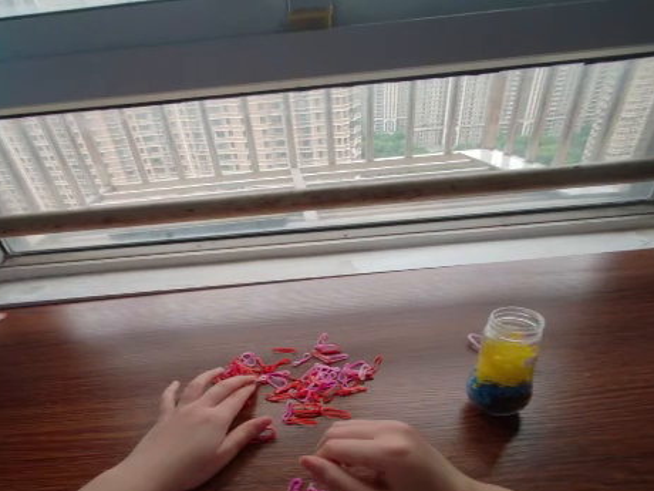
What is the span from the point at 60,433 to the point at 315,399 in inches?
9.33

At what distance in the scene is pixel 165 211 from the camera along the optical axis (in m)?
0.571

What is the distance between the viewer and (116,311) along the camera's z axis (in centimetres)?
58.2

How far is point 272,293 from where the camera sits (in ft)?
2.092

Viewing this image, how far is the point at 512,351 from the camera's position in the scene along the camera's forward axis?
32.8 cm

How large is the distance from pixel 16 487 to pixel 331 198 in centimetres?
50.8

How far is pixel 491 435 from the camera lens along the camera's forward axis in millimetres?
356

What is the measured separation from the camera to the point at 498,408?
1.155 ft

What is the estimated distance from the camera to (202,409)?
0.327 m

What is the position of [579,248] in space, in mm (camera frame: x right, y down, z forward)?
(381, 11, 738)

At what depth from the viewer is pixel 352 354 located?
1.496ft

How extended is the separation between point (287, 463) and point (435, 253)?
50.4cm

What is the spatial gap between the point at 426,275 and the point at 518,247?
167 mm

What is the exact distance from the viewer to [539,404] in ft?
1.258

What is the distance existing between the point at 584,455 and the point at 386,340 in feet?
0.684

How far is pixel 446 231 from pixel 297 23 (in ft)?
1.483

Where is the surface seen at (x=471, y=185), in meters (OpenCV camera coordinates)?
(0.180, -0.097, 0.614)

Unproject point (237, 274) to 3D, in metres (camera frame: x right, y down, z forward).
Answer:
(-0.141, 0.060, 0.676)
